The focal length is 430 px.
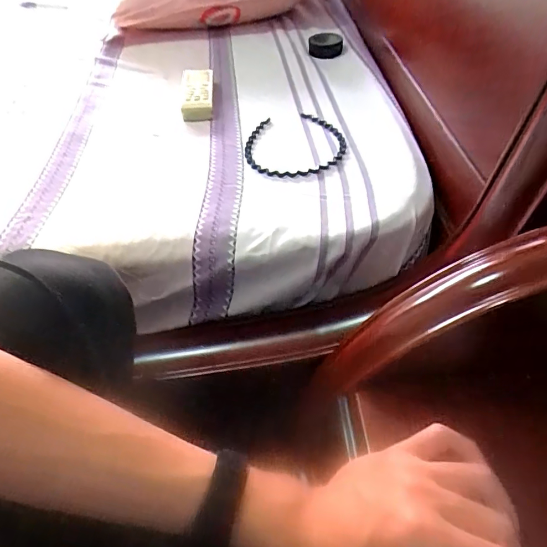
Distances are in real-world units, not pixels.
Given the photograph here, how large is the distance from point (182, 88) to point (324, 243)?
358 mm

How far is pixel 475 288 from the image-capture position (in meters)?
0.30

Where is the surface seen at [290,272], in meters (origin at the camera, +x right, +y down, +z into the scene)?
(0.017, -0.001, 0.431)

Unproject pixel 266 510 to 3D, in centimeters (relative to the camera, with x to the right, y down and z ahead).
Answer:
(-0.4, 14.9, 27.1)

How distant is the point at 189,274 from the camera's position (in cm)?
42.3

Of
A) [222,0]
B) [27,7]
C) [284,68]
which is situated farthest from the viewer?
[27,7]

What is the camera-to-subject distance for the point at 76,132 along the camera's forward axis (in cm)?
58.5

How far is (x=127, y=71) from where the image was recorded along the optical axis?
74.0 cm

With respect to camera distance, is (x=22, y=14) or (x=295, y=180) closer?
(x=295, y=180)

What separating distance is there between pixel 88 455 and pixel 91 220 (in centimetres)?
58.6

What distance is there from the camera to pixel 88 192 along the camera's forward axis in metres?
0.73

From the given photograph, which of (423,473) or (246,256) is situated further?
(246,256)

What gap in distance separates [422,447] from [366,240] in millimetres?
203

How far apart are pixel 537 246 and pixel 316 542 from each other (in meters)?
0.23

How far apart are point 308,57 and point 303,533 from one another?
0.74m

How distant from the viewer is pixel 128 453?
253mm

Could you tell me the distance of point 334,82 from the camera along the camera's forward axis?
79.5 cm

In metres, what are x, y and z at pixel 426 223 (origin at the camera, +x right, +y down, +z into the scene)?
(0.159, -0.052, 0.455)

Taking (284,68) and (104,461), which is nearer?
(104,461)

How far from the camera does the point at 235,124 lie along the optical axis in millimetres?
579

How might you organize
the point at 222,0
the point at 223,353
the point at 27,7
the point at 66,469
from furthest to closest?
1. the point at 27,7
2. the point at 222,0
3. the point at 223,353
4. the point at 66,469

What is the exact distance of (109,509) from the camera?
0.25m

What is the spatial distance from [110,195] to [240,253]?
1.320ft
